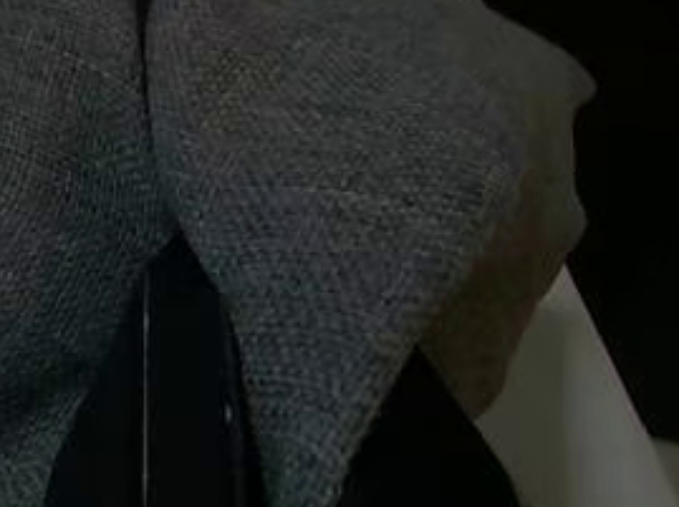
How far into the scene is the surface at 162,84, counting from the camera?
around 9.9 cm
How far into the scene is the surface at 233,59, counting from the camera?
around 9.8 cm
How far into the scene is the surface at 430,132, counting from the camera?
around 9.2 cm
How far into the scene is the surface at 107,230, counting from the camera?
around 10.0 cm
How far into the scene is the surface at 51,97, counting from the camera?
around 10.1 cm
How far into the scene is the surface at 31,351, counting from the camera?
around 9.3 cm
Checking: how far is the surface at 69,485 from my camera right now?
around 7.3 cm
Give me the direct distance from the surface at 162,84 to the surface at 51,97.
around 1.2 cm
